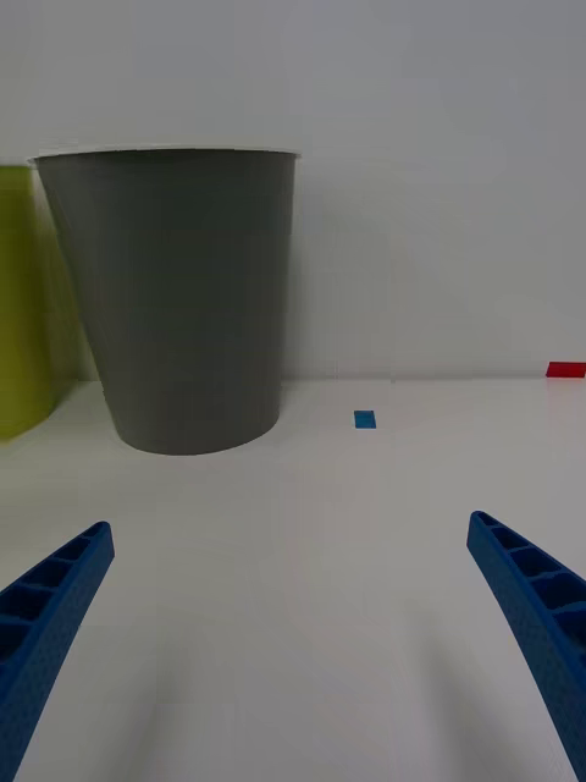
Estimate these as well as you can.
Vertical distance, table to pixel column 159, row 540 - 0.0 inches
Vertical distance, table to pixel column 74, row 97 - 11.4 inches
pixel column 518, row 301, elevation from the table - 3.5 inches
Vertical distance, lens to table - 7.9 inches
